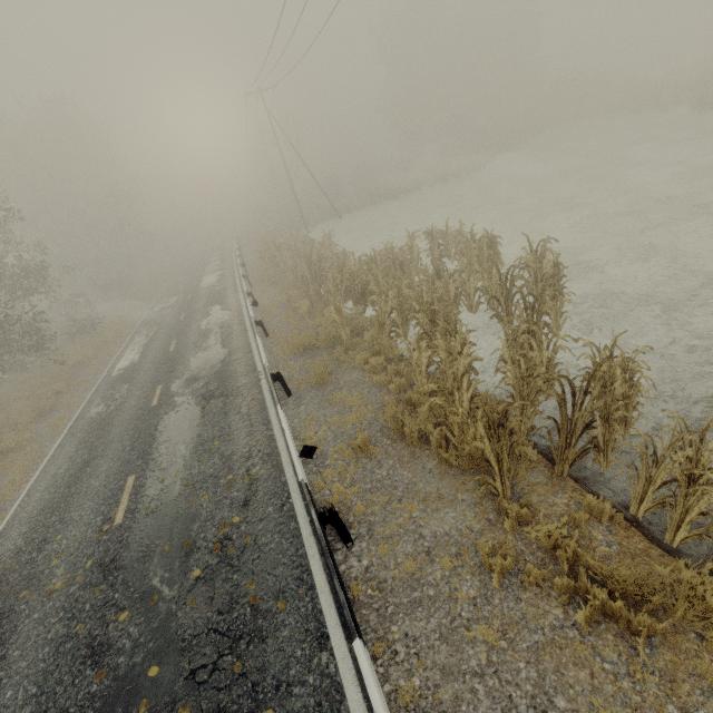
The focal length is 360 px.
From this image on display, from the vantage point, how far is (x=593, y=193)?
17.4 metres

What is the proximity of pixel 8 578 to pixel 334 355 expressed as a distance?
27.9 ft

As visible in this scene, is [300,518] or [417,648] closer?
[417,648]

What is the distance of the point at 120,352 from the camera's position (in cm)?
1945

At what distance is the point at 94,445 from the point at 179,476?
193 inches

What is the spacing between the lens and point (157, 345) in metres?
17.7

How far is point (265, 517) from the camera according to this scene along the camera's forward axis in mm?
6324

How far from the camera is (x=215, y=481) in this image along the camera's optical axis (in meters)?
7.54

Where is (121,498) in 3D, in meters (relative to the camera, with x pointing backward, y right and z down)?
(-8.05, -5.30, 3.21)

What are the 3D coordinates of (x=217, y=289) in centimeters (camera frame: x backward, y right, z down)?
(-2491, -969, -471)

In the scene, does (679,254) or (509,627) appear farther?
(679,254)

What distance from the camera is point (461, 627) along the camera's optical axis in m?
4.20

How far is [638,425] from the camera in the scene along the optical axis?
19.7ft

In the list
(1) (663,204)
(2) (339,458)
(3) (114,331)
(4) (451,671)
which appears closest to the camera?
(4) (451,671)

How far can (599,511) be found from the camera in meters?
4.81

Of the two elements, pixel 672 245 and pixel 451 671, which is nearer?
pixel 451 671

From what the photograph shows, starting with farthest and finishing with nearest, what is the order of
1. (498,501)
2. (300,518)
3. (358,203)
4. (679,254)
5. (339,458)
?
1. (358,203)
2. (679,254)
3. (339,458)
4. (300,518)
5. (498,501)

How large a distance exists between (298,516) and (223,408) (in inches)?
198

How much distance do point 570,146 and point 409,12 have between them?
27728 mm
